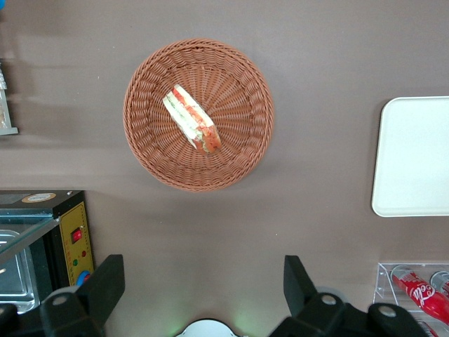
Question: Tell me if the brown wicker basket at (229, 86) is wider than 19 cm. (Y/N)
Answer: Y.

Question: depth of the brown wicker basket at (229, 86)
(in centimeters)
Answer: Approx. 55.5 cm.

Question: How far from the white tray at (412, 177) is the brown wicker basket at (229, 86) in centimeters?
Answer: Approx. 45.2 cm.

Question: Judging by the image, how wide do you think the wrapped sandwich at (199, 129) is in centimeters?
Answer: Approx. 5.2 cm.

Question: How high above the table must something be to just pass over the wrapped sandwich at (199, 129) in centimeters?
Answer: Approx. 13.3 cm.

